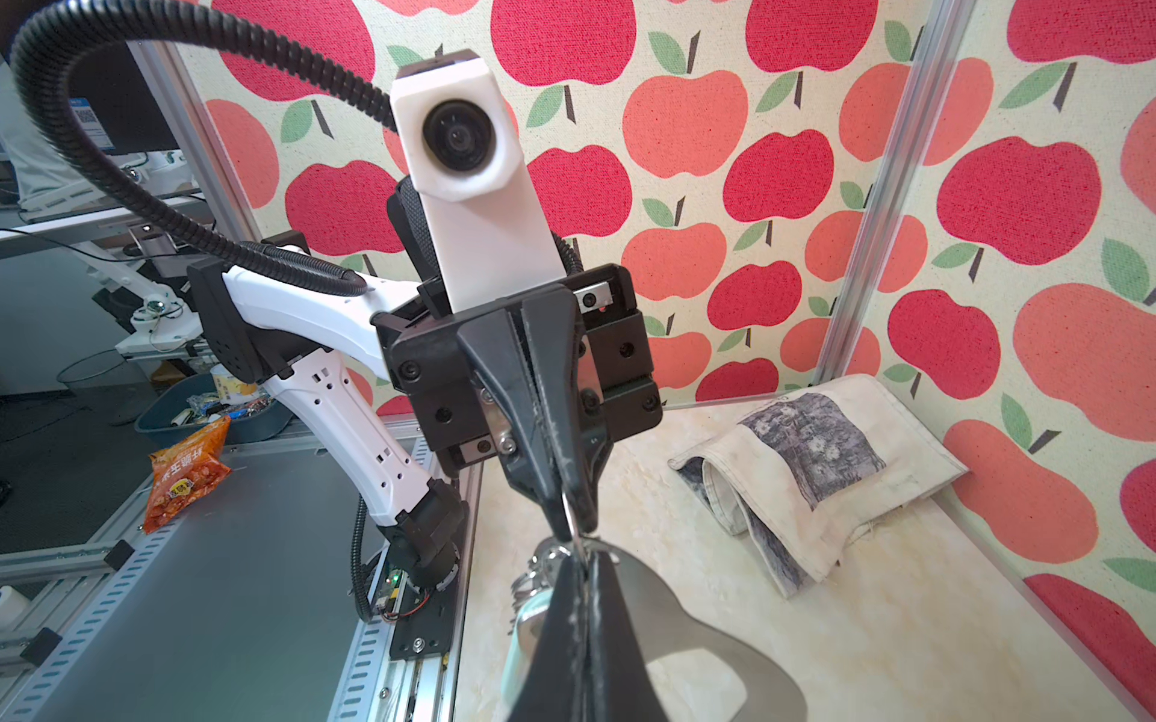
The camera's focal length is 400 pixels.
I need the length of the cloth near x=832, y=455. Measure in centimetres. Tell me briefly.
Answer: Approximately 34.6 centimeters.
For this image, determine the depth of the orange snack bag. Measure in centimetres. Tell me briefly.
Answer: Looks like 65.4 centimeters.
